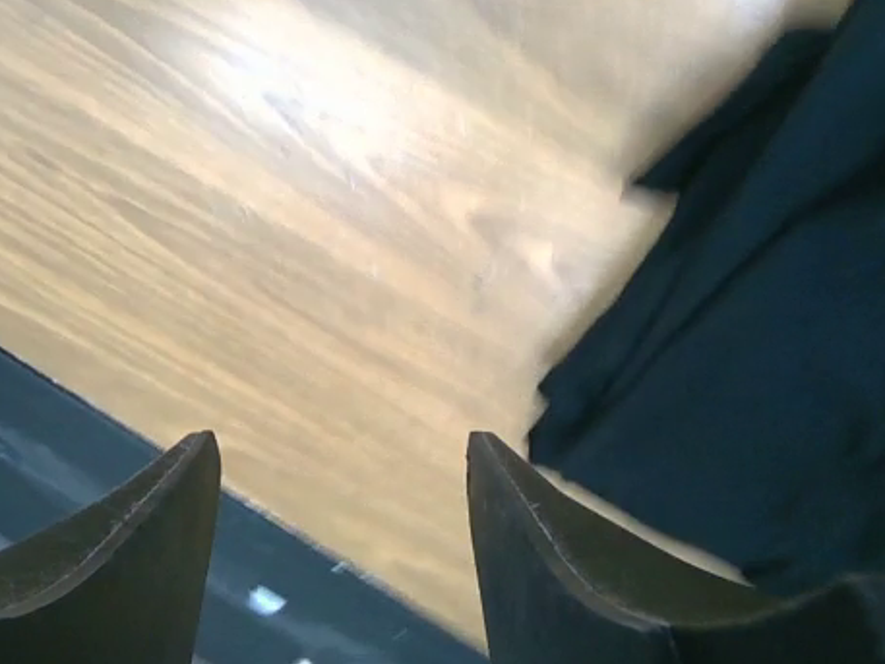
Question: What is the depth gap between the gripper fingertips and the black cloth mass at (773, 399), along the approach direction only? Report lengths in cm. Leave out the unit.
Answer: 6.6

